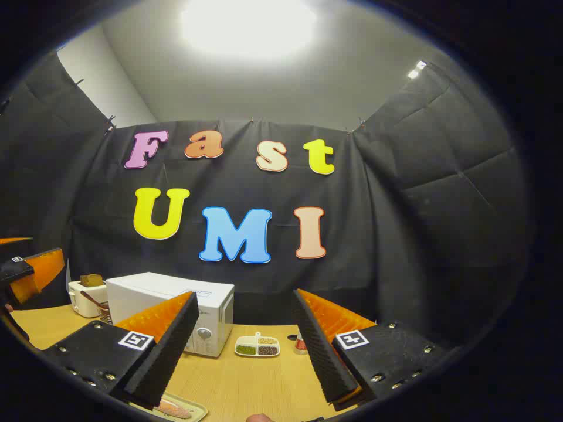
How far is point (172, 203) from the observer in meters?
0.867

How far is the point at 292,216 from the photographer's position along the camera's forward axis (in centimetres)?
97.5

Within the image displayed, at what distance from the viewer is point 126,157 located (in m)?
0.880

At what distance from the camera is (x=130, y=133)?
37.11 inches

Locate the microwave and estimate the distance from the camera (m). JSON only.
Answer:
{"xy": [210, 320], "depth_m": 0.389}

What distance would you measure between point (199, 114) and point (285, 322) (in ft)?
9.956

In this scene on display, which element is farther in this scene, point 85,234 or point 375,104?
point 375,104

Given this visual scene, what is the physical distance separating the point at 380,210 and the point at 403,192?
17.1 cm

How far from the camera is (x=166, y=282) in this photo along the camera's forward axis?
0.552 meters

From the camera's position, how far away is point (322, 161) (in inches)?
43.80

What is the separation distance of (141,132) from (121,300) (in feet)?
4.111

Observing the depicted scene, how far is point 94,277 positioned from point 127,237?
36.4cm

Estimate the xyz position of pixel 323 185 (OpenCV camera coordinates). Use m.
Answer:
(0.247, -0.166, 1.069)

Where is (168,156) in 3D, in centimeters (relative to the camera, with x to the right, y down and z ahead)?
(-66.6, -38.7, 94.1)

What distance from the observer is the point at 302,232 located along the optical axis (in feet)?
3.124

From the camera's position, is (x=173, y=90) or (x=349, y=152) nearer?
(x=349, y=152)

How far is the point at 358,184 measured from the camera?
1.043 m

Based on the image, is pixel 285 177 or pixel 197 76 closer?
pixel 285 177

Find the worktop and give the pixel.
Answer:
(244, 381)
